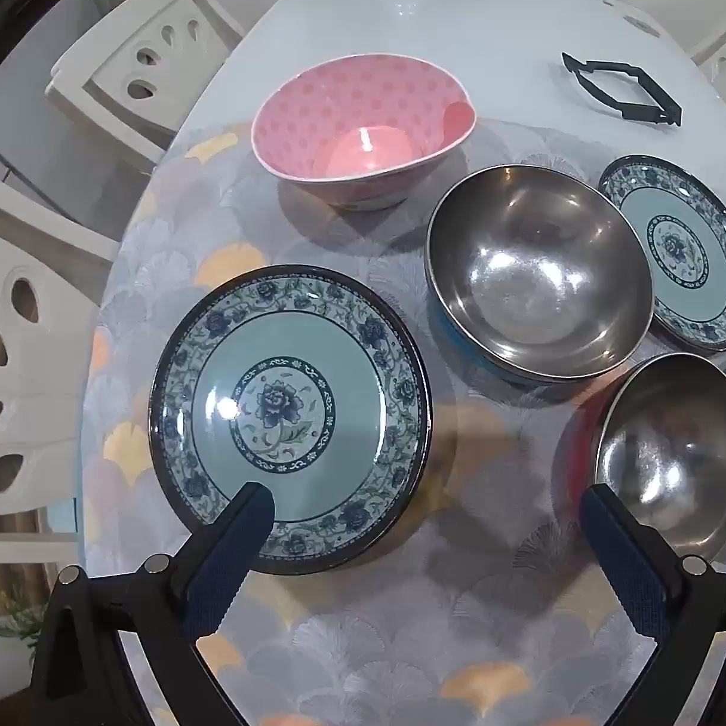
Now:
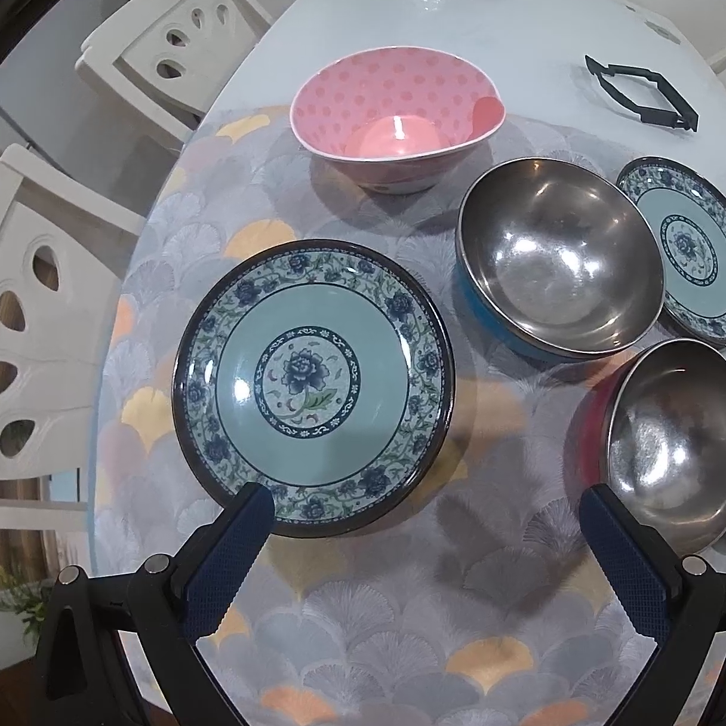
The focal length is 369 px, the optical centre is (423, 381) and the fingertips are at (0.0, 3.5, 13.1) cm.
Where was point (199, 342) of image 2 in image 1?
[172, 377]
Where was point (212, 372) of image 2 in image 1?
[187, 408]
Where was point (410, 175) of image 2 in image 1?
[379, 191]
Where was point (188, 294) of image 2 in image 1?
[161, 325]
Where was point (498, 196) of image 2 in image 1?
[470, 208]
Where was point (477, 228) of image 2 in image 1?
[449, 245]
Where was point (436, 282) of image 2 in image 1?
[410, 303]
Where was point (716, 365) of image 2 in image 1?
[711, 377]
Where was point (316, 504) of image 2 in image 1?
[298, 539]
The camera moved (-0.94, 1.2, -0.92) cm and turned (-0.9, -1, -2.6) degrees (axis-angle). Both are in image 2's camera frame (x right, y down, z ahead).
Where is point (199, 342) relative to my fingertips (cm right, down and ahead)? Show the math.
Same point in image 1: (172, 377)
Lens distortion: too large to triangulate
Estimated depth ≈ 20.2 cm
Right of the camera ≈ -14.2 cm
Down from the camera ≈ -2.4 cm
Offset = (right, down, depth) - fingertips = (-14.2, -2.4, 20.2) - (0.0, 3.5, 13.1) = (-14.2, -5.9, 7.1) cm
If I closed now, would that point be between the fingertips? no
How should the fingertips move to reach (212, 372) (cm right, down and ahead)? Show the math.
Same point in image 1: (187, 408)
Lens distortion: too large to triangulate
Estimated depth ≈ 20.5 cm
Right of the camera ≈ -13.3 cm
Down from the camera ≈ -0.5 cm
Offset = (right, down, depth) - fingertips = (-13.3, -0.5, 20.5) - (0.0, 3.5, 13.1) = (-13.3, -4.0, 7.4) cm
If I closed now, would that point be between the fingertips? no
